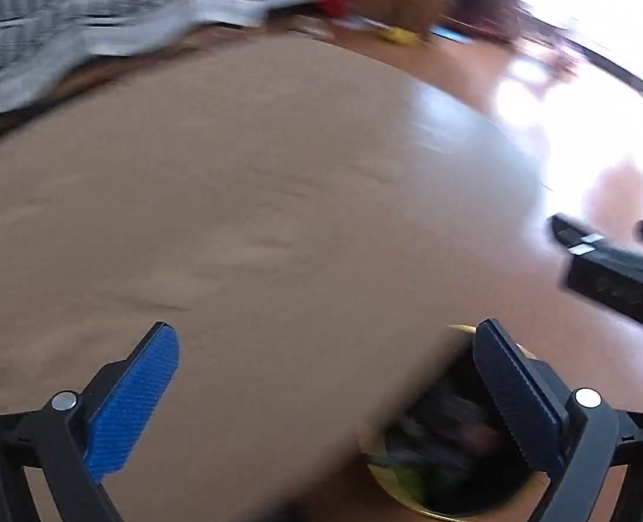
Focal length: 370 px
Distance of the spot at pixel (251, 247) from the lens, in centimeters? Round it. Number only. 25
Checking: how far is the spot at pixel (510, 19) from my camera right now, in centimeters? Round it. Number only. 181
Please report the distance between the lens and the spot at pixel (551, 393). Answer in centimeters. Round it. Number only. 7
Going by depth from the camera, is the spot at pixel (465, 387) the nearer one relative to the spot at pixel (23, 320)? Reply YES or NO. NO
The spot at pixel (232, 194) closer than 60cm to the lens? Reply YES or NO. YES
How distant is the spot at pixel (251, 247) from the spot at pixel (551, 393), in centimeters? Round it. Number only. 22
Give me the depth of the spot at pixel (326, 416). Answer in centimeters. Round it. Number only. 19
